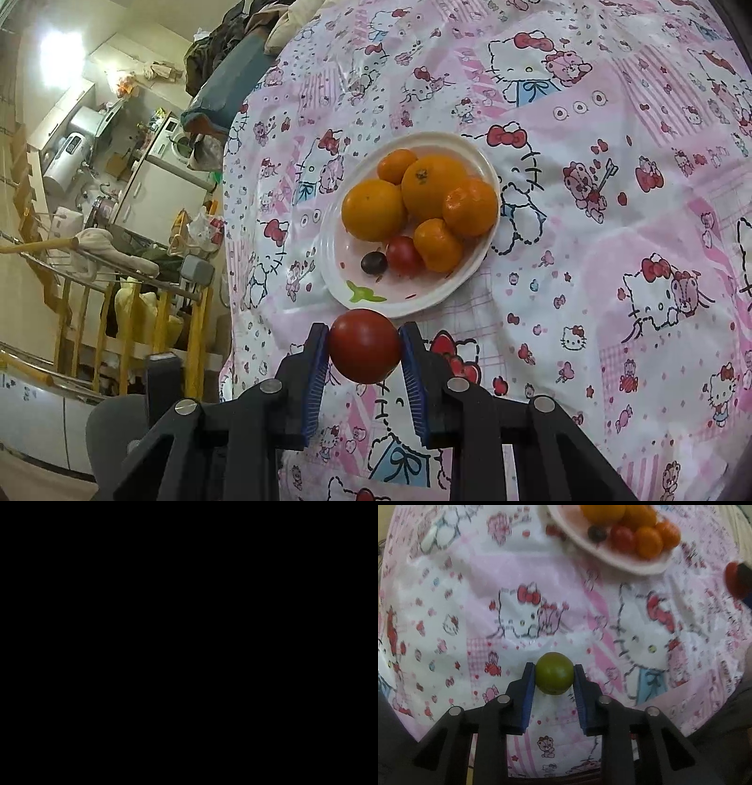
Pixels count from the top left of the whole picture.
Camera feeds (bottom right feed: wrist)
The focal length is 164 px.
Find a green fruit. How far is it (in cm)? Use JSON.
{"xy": [554, 673], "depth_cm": 11.0}
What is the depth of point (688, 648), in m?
0.17
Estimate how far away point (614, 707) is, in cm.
7.0
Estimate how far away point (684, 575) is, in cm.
18.6
